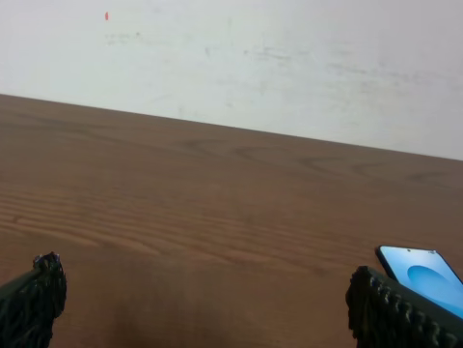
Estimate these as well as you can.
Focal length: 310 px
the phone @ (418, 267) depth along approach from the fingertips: 189 millimeters.
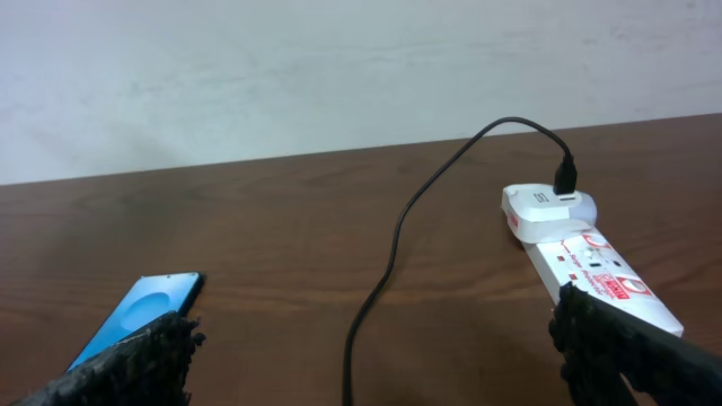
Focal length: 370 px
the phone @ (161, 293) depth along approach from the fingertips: 214 millimeters.
